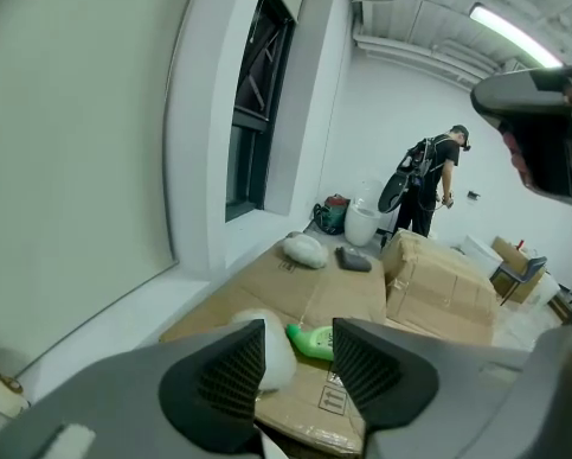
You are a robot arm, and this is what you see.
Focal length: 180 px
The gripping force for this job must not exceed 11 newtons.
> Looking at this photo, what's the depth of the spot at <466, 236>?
Around 196.8 centimeters.
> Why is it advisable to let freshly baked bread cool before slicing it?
Cooling allows the crumb to set, so the bread slices cleanly without becoming gummy.
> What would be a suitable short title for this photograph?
Gripper View of a Cluttered Room
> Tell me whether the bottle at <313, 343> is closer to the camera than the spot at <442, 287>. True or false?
True.
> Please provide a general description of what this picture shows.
A gripper with dark ridged fingers faces cardboard with several items on it, while a person in dark clothing and a cap stands in the background of a white-walled room.
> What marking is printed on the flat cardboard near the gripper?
Arrows inside a rectangular outline
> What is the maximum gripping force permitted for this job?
The maximum permitted gripping force is 11 newtons.
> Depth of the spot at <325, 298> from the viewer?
Around 51.6 centimeters.
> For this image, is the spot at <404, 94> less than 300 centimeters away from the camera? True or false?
True.
